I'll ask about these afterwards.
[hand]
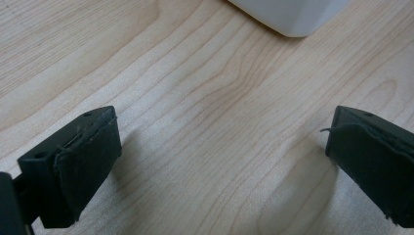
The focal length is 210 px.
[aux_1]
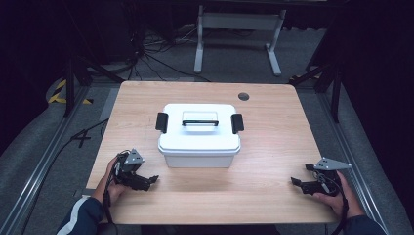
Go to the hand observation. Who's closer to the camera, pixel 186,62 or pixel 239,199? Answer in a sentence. The closer one is pixel 239,199.
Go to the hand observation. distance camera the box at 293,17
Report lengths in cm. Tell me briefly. Looks like 11cm.
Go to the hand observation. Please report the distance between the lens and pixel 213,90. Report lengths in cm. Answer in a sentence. I'd estimate 11cm.
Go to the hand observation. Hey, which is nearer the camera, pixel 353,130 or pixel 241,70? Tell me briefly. Pixel 353,130, by the look of it.
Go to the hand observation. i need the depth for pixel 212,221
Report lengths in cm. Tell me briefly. About 9cm from the camera.
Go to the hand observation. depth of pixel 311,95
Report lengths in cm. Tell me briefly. Close to 11cm.
